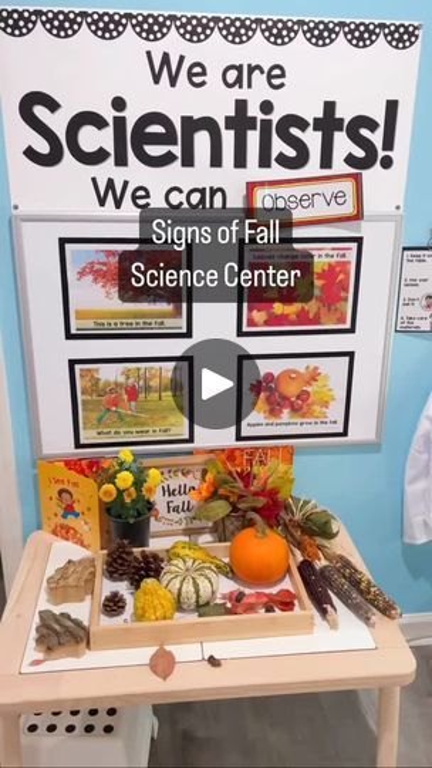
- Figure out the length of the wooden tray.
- 0.44 m
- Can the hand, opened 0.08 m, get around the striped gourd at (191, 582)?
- Nope
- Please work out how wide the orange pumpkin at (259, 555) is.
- 0.13 m
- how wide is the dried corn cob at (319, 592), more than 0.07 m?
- Nope
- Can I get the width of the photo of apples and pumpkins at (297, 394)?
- 0.27 m
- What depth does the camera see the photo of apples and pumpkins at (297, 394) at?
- 2.17 m
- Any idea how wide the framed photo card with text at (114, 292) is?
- 0.30 m
